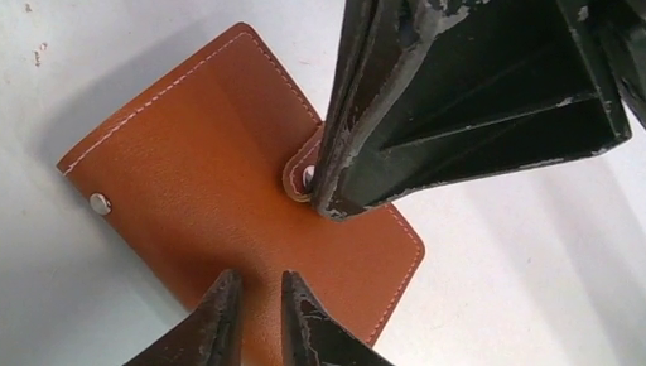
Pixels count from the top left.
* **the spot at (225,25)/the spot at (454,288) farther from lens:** the spot at (454,288)
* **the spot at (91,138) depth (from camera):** 0.139 m
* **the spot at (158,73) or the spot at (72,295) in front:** the spot at (72,295)
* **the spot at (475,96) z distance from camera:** 0.130 m
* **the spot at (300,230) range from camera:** 0.168 m
